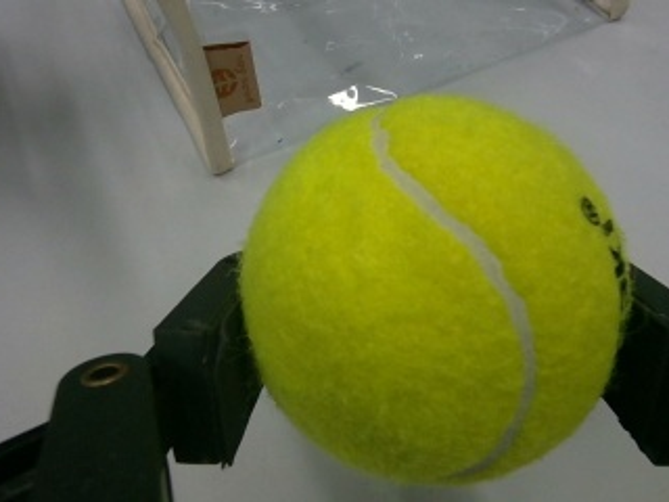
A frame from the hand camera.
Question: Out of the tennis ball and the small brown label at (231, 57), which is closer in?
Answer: the tennis ball

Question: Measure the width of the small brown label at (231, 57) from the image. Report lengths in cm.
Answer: about 1.6 cm

